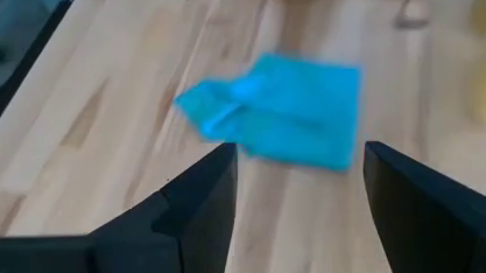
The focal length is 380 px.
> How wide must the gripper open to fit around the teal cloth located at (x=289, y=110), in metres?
0.138m
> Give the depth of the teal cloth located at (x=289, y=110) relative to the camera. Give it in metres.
0.481m
